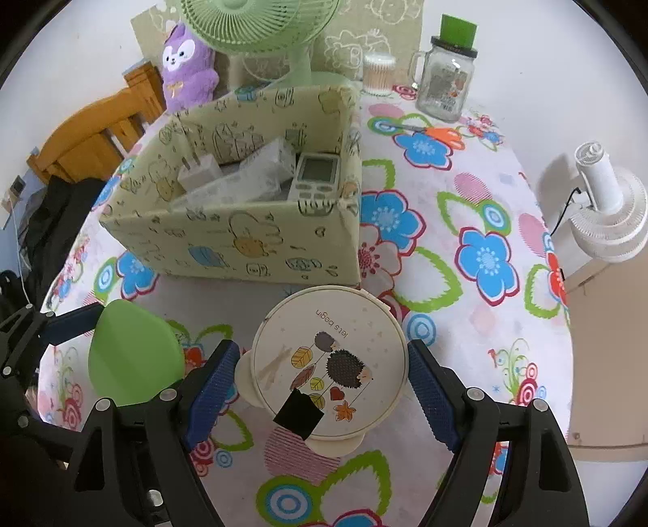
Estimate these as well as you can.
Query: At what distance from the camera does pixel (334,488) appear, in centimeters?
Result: approximately 13.8 cm
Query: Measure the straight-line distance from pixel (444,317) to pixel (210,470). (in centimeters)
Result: approximately 23.5 cm
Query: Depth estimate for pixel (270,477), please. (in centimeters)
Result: approximately 14.3 cm
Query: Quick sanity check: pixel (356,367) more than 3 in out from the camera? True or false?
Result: true
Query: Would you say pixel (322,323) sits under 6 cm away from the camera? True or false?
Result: false
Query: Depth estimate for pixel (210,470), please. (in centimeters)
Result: approximately 14.4 cm
